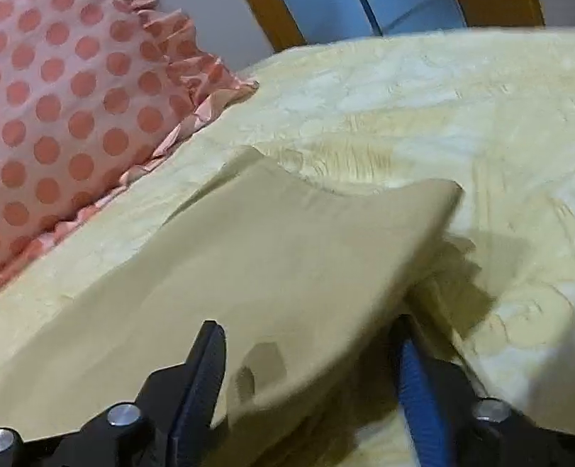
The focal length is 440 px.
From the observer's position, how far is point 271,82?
442mm

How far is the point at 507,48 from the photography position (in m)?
0.238

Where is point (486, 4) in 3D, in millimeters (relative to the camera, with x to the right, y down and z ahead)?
(671, -776, 1229)

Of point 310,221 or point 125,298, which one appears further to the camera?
point 125,298

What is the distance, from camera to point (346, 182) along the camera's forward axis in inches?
8.02

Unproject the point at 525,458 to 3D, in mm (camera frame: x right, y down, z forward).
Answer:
(40, 39, 60)

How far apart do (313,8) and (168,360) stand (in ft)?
3.711

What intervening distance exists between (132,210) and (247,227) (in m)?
0.163

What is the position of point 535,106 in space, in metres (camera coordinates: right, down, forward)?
(0.117, -0.060, 0.177)

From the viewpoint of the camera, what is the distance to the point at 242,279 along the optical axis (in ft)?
0.565

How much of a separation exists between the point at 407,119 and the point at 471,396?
169mm

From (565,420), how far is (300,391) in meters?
0.071

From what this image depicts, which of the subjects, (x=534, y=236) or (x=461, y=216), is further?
(x=461, y=216)

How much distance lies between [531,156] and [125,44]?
0.418 metres

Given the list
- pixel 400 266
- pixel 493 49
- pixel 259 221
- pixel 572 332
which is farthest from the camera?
pixel 493 49

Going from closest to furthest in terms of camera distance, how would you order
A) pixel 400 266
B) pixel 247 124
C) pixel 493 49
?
1. pixel 400 266
2. pixel 493 49
3. pixel 247 124

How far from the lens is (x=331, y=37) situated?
1121 mm

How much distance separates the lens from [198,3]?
24.41 inches

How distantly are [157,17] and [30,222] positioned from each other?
0.293m

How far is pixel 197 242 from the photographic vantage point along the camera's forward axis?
0.215 meters

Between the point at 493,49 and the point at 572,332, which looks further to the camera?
the point at 493,49

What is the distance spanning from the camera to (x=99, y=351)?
186mm

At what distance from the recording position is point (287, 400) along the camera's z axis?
0.106 m
